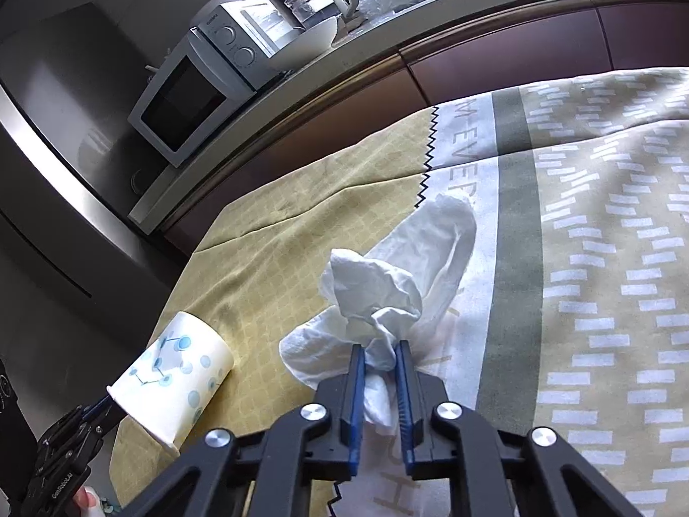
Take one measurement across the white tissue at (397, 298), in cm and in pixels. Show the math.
True span ~ 5.4 cm
Edge pixels: (326, 266), (441, 319)
Span in the image = sqrt((441 - 326)**2 + (319 - 266)**2) = 127 px
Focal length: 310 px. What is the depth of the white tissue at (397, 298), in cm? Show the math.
Distance = focal length * true span / span in the image = 310 * 5.4 / 127 = 13.2 cm
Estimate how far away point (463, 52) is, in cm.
34.7
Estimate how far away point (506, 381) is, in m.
0.102
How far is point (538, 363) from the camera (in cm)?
9.8
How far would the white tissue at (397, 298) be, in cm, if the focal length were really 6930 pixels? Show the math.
Distance = focal length * true span / span in the image = 6930 * 5.4 / 127 = 294.7 cm
